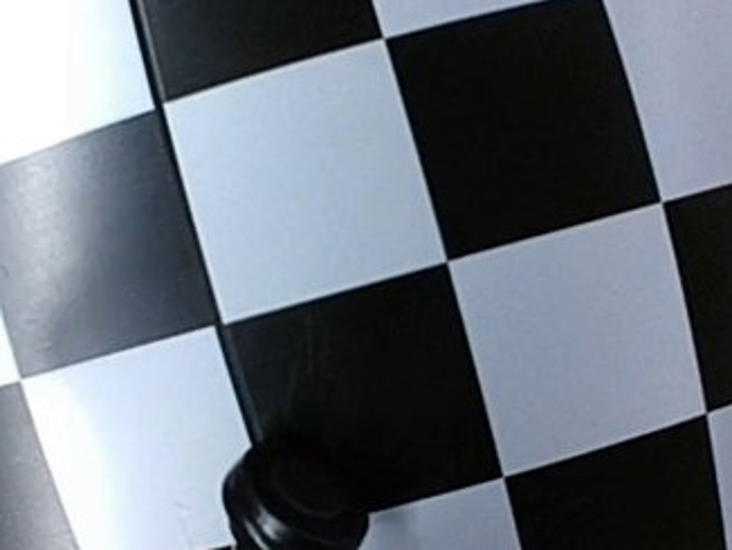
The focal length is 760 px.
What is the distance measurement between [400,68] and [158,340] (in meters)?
0.050

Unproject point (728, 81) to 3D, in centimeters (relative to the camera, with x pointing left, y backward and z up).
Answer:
(-5.2, -10.0, 2.8)

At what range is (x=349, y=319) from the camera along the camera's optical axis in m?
0.103

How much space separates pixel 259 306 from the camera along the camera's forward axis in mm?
103

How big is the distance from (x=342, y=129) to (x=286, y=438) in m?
0.043

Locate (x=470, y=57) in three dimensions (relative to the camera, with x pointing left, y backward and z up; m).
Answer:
(-0.014, -0.100, 0.030)

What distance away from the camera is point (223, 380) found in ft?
0.341

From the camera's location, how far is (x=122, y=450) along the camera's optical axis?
105 mm

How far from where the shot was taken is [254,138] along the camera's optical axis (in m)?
0.102

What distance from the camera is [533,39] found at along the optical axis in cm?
10.0

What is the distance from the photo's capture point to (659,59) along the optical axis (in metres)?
0.100

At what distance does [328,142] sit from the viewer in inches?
4.00

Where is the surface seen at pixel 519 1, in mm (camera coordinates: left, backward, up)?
(-21, -100, 38)

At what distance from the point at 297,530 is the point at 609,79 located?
72 mm

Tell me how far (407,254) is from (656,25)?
49 millimetres

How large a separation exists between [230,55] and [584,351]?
0.064 m

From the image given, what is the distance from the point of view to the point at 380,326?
0.103 m
